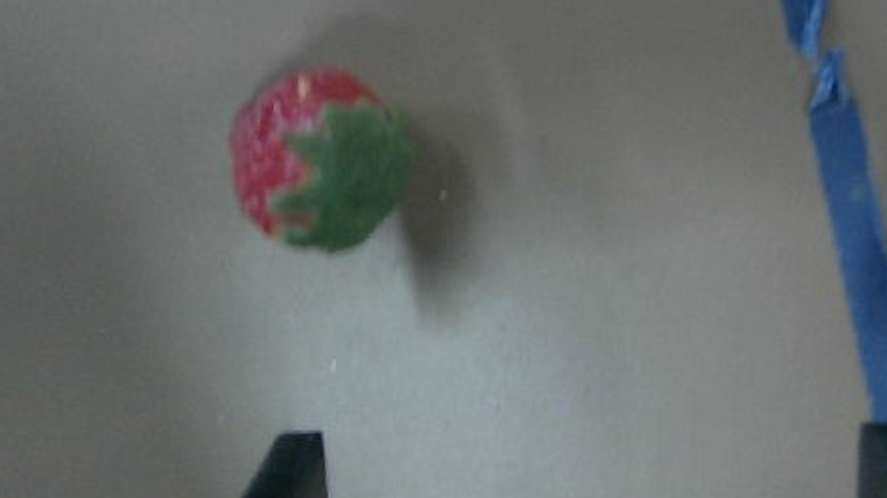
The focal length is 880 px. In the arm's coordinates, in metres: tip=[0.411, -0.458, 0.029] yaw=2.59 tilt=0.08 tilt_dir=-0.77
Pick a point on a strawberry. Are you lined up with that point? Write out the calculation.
Strawberry: at (321, 153)
Spot straight below the gripper: (588, 385)
Offset right in the picture ≈ -0.052 m
Offset up in the picture ≈ 0.054 m
Picture right, in the arm's axes = (cos(yaw), sin(yaw)) = (cos(2.59), sin(2.59)) = (-0.852, 0.524)
Picture up, in the arm's axes = (-sin(yaw), cos(yaw)) = (-0.524, -0.852)
Move = offset right × picture right + offset up × picture up = -0.052 × (-0.852, 0.524) + 0.054 × (-0.524, -0.852) = (0.016, -0.073) m
New position = tip + move = (0.411, -0.458) + (0.016, -0.073) = (0.427, -0.531) m
Length of the move = √(0.016² + (-0.073)²) = 0.075 m
Lined up (within 0.02 m)? 0.075 ≥ 0.02, so no
